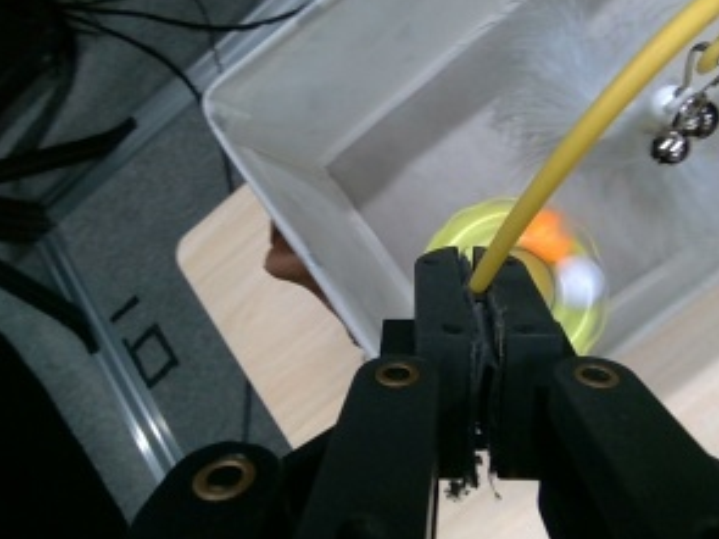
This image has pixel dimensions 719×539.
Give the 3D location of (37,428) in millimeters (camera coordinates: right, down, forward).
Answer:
(-700, 348, 1244)

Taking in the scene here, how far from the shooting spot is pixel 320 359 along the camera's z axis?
1.710 ft

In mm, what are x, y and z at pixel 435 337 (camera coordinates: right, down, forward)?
(13, 11, 86)

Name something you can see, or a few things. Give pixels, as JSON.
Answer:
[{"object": "curved wand", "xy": [583, 145]}]

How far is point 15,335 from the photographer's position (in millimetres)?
1466

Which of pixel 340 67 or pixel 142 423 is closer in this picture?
pixel 340 67

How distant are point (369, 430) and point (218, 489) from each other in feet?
0.06

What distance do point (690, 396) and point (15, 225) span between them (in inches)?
58.63

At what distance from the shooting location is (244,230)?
0.56 meters

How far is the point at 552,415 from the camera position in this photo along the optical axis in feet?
0.23

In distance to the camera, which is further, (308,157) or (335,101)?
(308,157)

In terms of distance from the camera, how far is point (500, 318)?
0.09m

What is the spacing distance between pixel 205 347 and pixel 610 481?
1.30m

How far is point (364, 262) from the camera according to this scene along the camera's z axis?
1.415ft

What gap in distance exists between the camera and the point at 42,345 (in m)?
1.44

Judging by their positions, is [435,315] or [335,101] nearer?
[435,315]

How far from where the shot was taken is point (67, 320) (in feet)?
4.47

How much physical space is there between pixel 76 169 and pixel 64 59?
29.3cm
